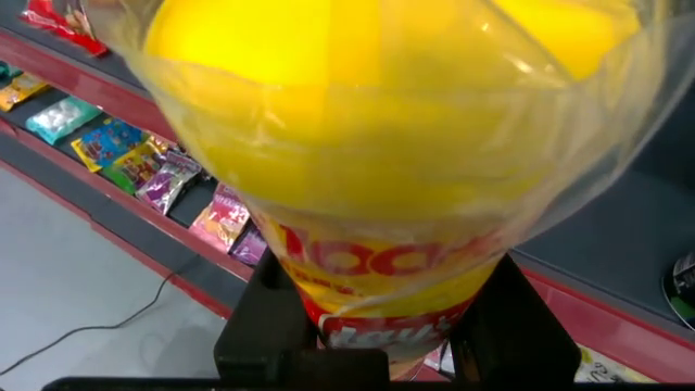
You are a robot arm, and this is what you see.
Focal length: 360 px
Who's farther from the camera here, the point at (674, 345) or the point at (155, 342)?
(A) the point at (674, 345)
(B) the point at (155, 342)
(B)
50 cm — is the point at (128, 323) closer than that to the camera?
(A) No
(B) Yes
(A)
Please determine whether the point at (181, 356) is closer to the camera than the point at (92, 230).
(A) No
(B) Yes
(B)
Check whether the distance from the camera to the point at (130, 247) is below 50 cm.
(A) No
(B) Yes
(A)
How far into the scene is the point at (654, 181), counting from the camera?
(A) 17.2 cm
(B) 31.7 cm
(B)
